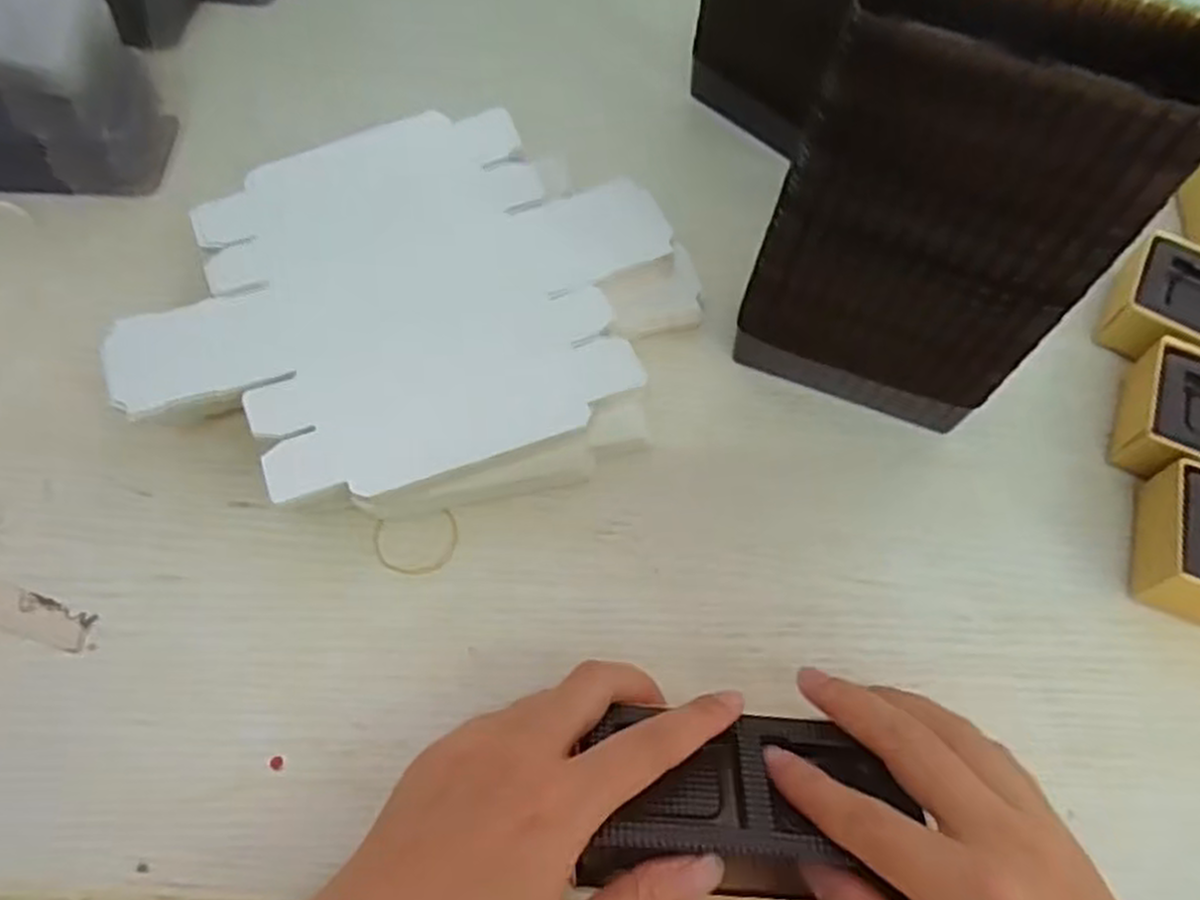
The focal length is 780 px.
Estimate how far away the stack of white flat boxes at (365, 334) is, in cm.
36.7
